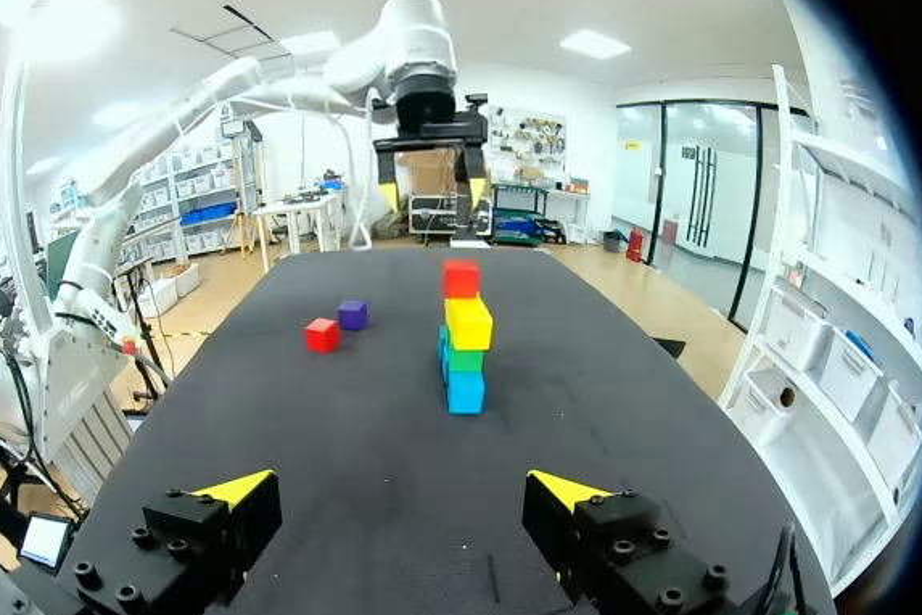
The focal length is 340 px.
Give your best guess for how wide the yellow cube located at (470, 321) is.
Answer: 3.6 cm.
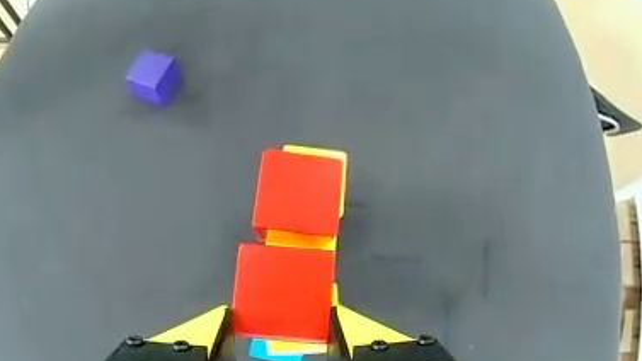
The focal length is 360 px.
Give your best guess for how wide the red cube located at (280, 281) is.
Answer: 3.0 cm.
